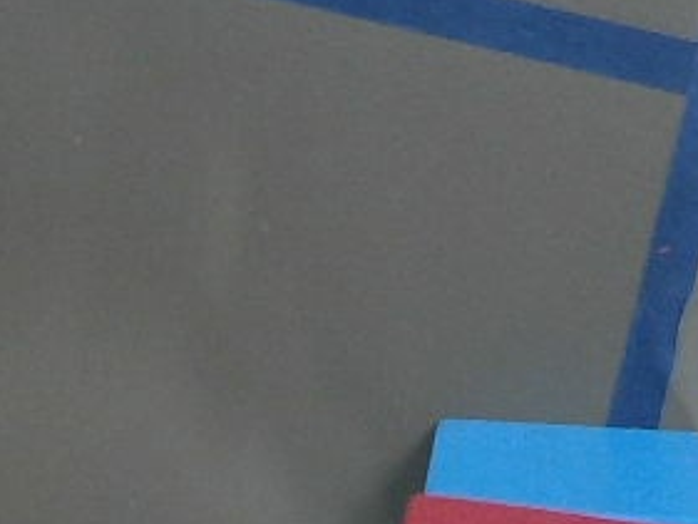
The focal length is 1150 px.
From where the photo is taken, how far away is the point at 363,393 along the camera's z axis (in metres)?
0.220

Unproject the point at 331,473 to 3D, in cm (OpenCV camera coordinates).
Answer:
(-0.3, 4.0, 22.3)

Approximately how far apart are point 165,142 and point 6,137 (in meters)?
0.029

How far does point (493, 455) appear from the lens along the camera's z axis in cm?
19.9

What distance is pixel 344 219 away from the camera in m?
0.216

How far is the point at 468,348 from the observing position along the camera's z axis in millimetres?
217

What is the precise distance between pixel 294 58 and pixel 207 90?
17 millimetres

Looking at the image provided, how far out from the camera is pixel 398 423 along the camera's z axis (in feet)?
0.723

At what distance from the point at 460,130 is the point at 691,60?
0.045m

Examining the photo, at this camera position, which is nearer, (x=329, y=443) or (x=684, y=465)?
(x=684, y=465)

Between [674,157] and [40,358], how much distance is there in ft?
0.407

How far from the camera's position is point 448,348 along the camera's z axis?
0.713 feet

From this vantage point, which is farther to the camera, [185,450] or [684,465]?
[185,450]

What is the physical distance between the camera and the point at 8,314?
226 millimetres

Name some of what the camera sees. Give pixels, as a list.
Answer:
- blue block [587,480]

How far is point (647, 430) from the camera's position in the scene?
0.214 meters

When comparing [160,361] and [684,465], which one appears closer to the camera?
[684,465]

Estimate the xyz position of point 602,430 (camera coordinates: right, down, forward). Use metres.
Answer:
(0.047, 0.032, 0.213)
